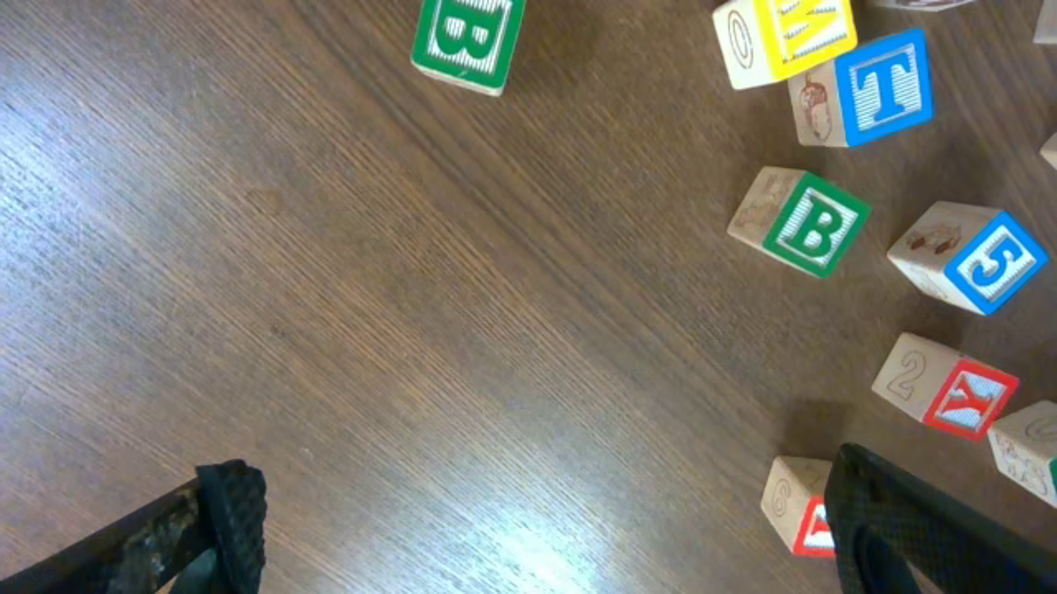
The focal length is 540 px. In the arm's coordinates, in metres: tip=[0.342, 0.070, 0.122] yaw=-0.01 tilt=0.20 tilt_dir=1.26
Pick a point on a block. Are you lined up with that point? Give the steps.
Block: at (966, 254)
Spot straight below the gripper: (508, 295)
Offset right in the image ≈ 0.170 m
Offset up in the image ≈ 0.023 m
Image right, in the arm's axes = (cos(yaw), sin(yaw)) = (cos(-0.01), sin(-0.01)) = (1.000, -0.010)
Image up, in the arm's axes = (-sin(yaw), cos(yaw)) = (0.010, 1.000)
Move = offset right × image right + offset up × image up = 0.170 × (1.000, -0.010) + 0.023 × (0.010, 1.000) = (0.170, 0.021) m
Target = tip + move = (0.342, 0.070) + (0.170, 0.021) = (0.512, 0.091) m
Length of the move = √(0.170² + 0.021²) = 0.171 m
Lined up (within 0.02 m)? 0.171 ≥ 0.02, so no
